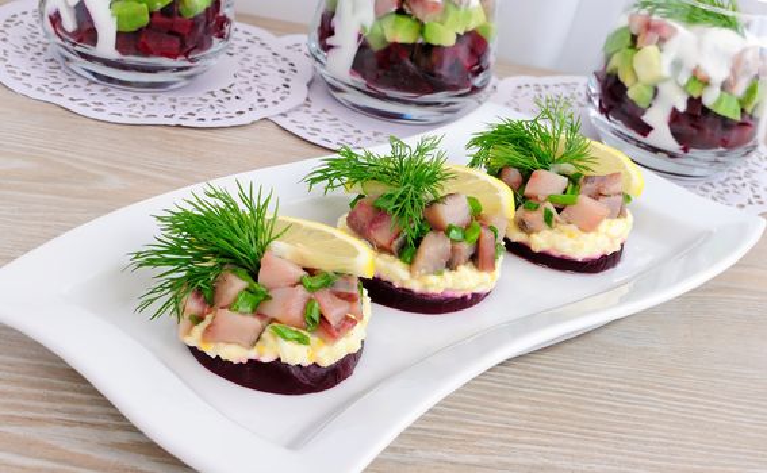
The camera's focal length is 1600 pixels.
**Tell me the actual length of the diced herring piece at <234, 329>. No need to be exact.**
That's around 0.02 m.

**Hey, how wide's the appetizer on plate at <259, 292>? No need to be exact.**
Close to 0.06 m.

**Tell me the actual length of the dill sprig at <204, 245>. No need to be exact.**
Around 0.07 m, longest side.

